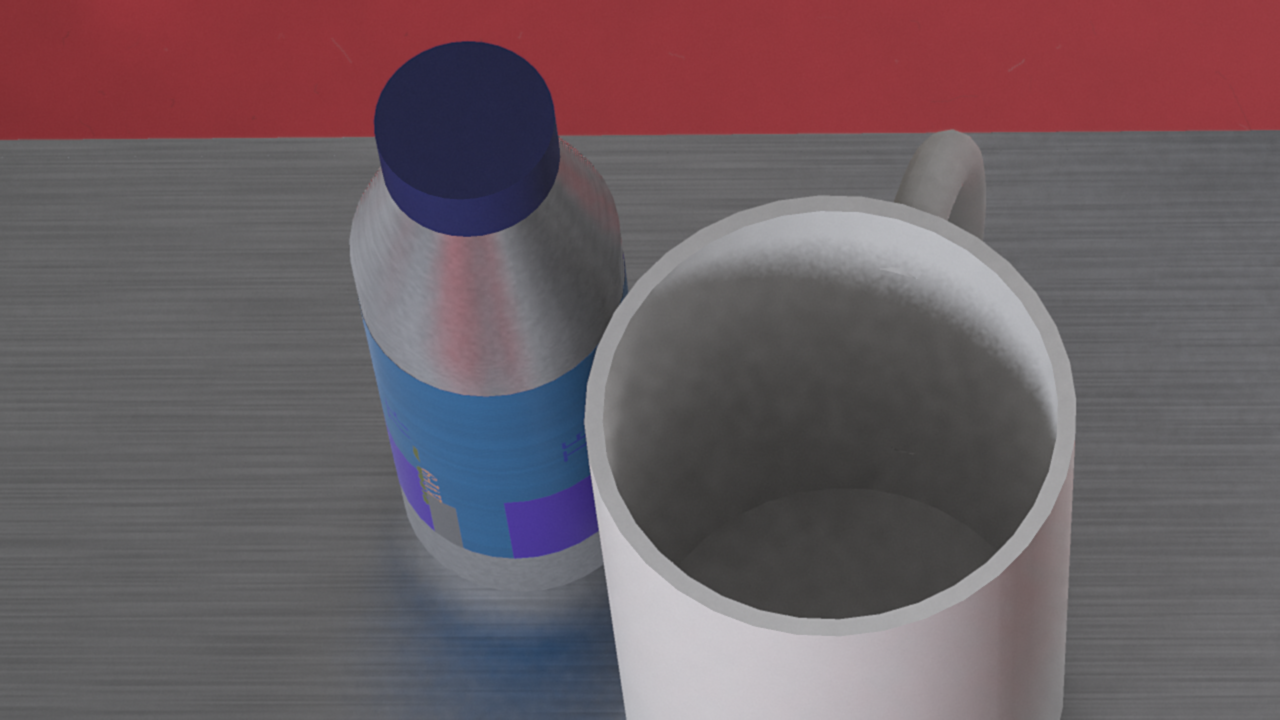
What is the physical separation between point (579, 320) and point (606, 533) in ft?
0.138

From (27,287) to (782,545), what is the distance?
15.7 centimetres

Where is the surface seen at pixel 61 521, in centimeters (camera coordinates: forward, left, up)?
(98.2, 10.9, -3.0)

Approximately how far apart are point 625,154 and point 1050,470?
184mm

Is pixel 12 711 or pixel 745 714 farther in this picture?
pixel 12 711

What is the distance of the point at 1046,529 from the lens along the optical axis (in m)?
0.852

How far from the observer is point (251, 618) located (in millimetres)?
971

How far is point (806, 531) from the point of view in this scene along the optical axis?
0.969 metres

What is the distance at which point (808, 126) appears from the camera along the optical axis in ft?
4.151

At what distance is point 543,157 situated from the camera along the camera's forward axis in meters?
0.855

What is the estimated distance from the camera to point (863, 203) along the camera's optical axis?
876mm

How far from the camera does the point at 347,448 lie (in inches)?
38.82

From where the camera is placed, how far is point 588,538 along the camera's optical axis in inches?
37.75

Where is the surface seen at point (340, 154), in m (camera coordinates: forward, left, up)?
(1.015, 0.058, 0.040)

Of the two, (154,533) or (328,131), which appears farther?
(328,131)

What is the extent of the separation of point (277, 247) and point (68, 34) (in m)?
0.297

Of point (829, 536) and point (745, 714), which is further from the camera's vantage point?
point (829, 536)

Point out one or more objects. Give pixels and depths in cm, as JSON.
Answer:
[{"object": "mug", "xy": [838, 465], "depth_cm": 96.4}]
